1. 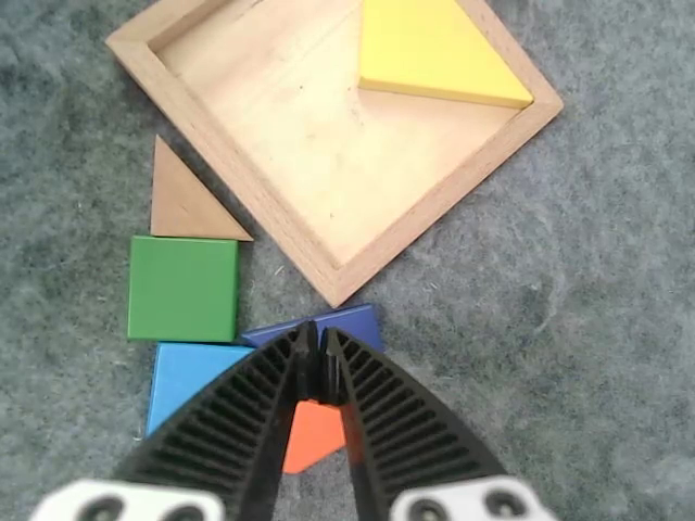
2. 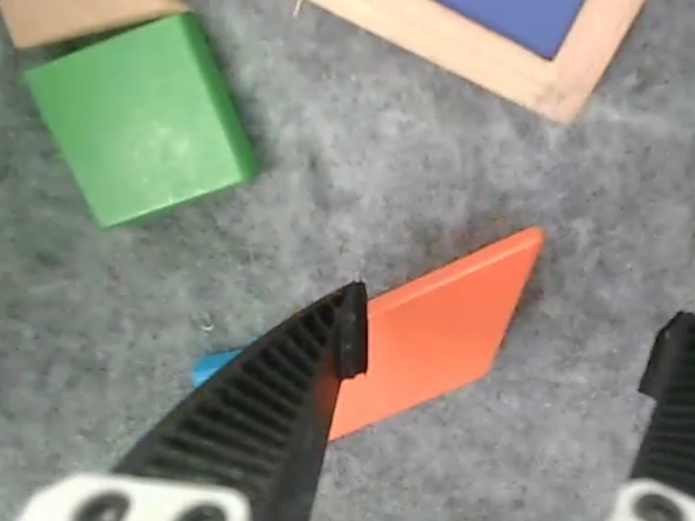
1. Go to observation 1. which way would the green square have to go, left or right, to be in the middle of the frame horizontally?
Right
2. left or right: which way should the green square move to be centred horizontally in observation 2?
Right
